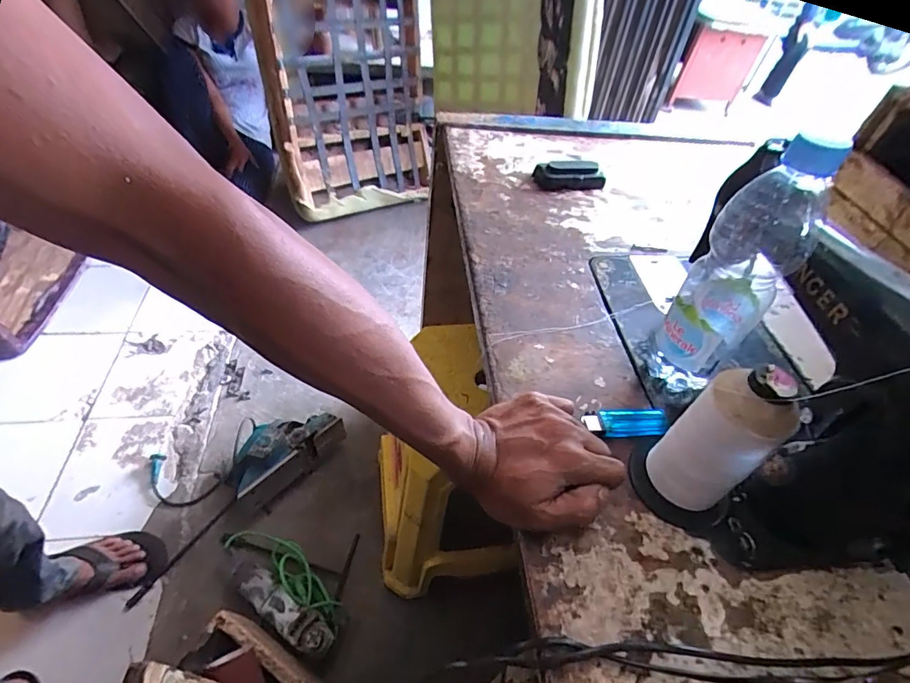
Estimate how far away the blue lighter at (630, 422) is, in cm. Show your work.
Edges: (582, 423), (668, 420)
Real size ≈ 7.8 cm
Size in the image = √((668 - 582)² + (423 - 420)²) = 86 px
Focal length ≈ 460 px
Depth = focal length · real size / size in the image = 460 · 7.8 / 86 = 41.7 cm
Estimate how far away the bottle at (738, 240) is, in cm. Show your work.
Edges: (827, 135), (661, 367)
Real size ≈ 24.2 cm
Size in the image = √((827 - 661)² + (367 - 135)²) = 285 px
Depth = focal length · real size / size in the image = 460 · 24.2 / 285 = 39.1 cm
